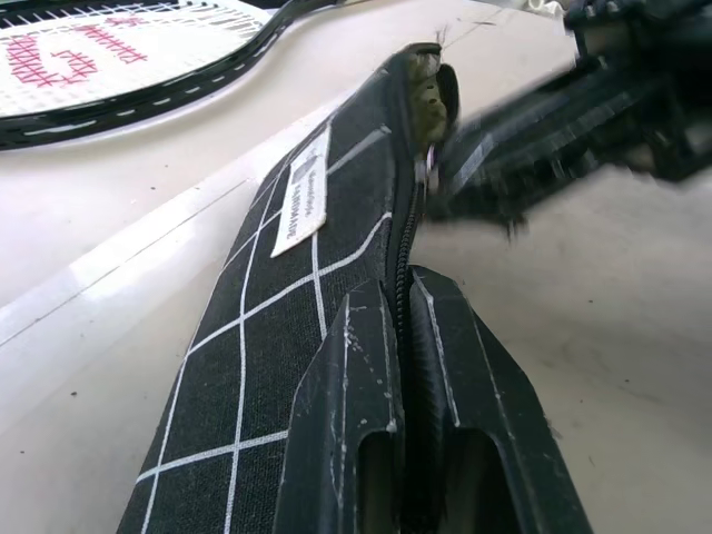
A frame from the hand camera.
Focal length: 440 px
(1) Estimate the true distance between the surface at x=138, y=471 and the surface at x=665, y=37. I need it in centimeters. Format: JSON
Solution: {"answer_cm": 20.1}
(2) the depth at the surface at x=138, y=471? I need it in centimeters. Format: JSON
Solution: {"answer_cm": 14.2}
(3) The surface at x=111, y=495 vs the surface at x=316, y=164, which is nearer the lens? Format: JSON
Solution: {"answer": "surface at x=111, y=495"}
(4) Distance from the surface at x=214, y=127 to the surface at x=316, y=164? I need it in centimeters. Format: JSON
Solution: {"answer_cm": 17.0}
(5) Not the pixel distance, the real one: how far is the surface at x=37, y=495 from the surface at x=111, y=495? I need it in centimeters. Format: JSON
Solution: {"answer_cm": 2.3}
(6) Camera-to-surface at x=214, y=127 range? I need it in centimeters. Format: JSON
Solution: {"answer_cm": 30.4}
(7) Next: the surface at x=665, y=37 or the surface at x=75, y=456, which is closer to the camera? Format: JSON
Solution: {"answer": "surface at x=665, y=37"}
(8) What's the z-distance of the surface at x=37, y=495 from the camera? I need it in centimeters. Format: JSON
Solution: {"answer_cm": 13.6}
